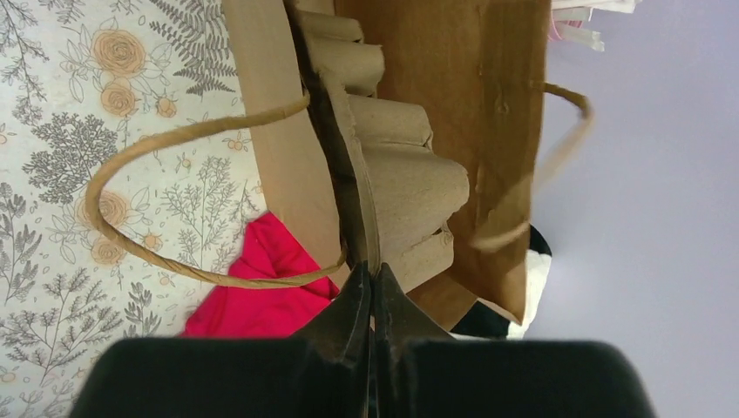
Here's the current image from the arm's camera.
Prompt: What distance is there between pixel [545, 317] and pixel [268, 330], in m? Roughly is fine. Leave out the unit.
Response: 0.47

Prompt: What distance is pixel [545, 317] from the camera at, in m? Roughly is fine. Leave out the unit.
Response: 0.66

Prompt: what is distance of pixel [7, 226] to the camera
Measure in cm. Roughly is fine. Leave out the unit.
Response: 32

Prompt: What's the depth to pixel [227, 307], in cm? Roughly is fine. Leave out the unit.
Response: 44

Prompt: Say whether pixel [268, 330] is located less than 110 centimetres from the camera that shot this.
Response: Yes.

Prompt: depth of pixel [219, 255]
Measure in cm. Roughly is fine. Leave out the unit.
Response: 45

